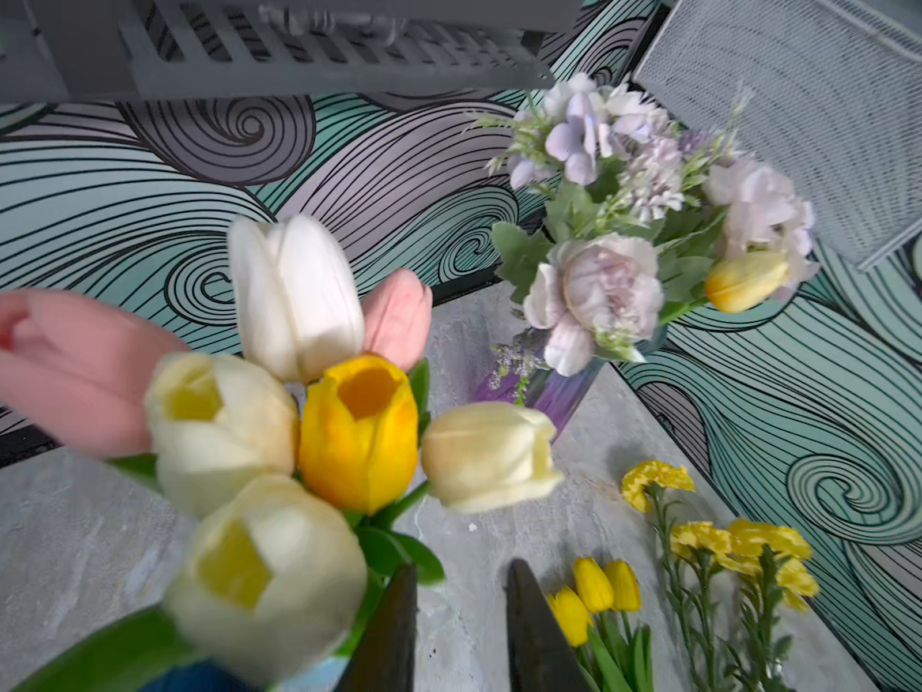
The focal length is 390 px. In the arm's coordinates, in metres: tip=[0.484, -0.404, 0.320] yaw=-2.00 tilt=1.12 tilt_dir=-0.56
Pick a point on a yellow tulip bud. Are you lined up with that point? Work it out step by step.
Yellow tulip bud: at (743, 279)
Where the gripper would land, going straight down: (368, 635)
Error right in the image ≈ 0.190 m
Error up in the image ≈ 0.165 m
Image right, in the arm's axes = (cos(yaw), sin(yaw)) = (cos(-2.00), sin(-2.00)) = (-0.416, -0.909)
Image up, in the arm's axes = (-sin(yaw), cos(yaw)) = (0.909, -0.416)
Move = error right × image right + error up × image up = 0.190 × (-0.416, -0.909) + 0.165 × (0.909, -0.416) = (0.071, -0.241) m
New position = tip + move = (0.484, -0.404) + (0.071, -0.241) = (0.555, -0.645) m
Distance to move = √(0.071² + (-0.241)²) = 0.251 m
Lined up (within 0.02 m)? 0.251 ≥ 0.02, so no
